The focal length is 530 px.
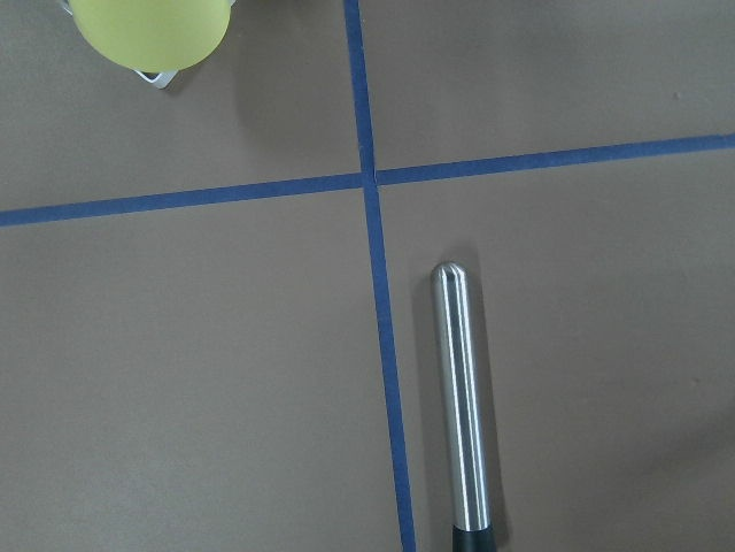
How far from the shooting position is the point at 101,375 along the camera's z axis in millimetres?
358

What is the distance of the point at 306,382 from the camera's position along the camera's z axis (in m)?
0.359

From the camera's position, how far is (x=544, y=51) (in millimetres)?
347

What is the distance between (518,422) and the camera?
0.363 meters

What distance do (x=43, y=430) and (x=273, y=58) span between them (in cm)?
29.2

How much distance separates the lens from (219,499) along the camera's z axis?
14.33 inches

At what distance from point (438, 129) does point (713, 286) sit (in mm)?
213

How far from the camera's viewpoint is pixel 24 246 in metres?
0.352

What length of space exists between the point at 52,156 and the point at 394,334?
0.829 ft

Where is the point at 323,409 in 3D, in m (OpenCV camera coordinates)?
(-0.030, 0.088, 0.361)

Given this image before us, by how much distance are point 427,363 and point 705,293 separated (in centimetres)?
19.2

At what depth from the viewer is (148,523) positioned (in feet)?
1.196

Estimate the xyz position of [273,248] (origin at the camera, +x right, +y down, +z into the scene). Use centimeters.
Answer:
(-6.2, -2.0, 35.4)

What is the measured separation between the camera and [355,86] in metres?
0.347

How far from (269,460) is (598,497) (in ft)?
0.745

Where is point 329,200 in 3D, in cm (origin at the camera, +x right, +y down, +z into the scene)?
(-2.6, -5.2, 35.2)

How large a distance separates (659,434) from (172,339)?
0.336 meters

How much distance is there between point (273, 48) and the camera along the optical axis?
1.132ft
